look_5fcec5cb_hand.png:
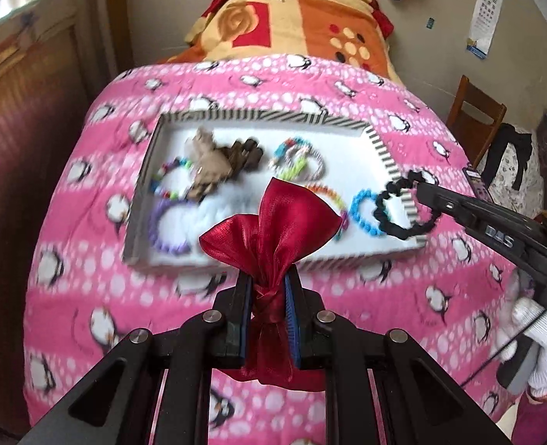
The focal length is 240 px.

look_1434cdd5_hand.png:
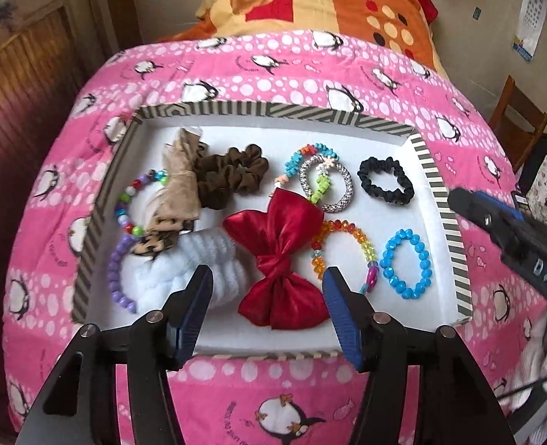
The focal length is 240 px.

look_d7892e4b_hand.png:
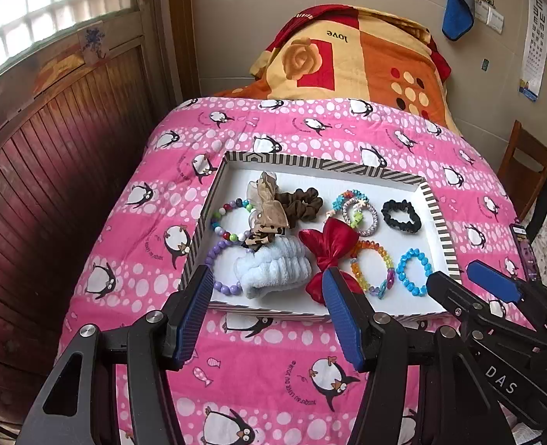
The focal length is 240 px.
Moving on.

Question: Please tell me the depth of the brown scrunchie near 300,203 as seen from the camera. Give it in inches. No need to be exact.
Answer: ~12 inches.

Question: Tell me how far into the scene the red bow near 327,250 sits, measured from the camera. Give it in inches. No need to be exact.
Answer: ~11 inches.

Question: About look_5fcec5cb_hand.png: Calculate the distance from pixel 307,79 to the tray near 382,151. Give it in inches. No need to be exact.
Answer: ~9 inches.

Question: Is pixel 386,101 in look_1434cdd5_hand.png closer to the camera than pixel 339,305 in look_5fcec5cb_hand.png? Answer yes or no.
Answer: No.

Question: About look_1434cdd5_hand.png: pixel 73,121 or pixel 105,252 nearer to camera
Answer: Pixel 105,252.

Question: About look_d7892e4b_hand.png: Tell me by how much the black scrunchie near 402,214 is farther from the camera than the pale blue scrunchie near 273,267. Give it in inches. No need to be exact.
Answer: ~4 inches.

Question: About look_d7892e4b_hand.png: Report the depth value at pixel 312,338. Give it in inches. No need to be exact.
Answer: ~9 inches.

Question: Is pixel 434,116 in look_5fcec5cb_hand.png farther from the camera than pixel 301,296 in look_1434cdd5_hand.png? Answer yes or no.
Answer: Yes.

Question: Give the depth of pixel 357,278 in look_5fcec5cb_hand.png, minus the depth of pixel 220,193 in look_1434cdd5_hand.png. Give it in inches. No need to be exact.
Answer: 2 inches.

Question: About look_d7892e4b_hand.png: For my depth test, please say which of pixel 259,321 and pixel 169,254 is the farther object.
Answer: Pixel 169,254.

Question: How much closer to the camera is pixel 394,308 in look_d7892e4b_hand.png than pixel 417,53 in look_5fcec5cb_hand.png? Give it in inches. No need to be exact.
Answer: 15 inches.

